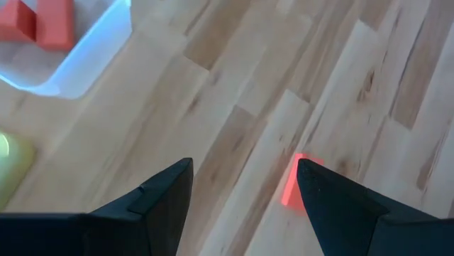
Does the yellow-green block lie closer than 0.4 m to the tips of the claw? Yes or no? Yes.
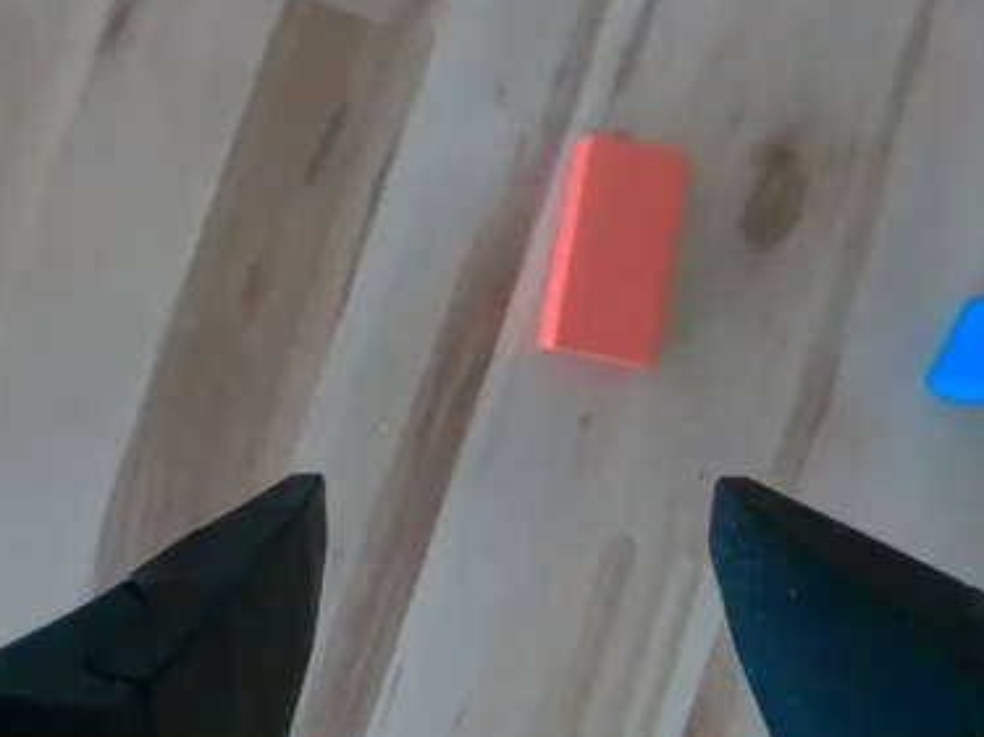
Does the block at pixel (628,177) lie closer than 0.3 m to the tips of the claw? Yes or no? Yes.
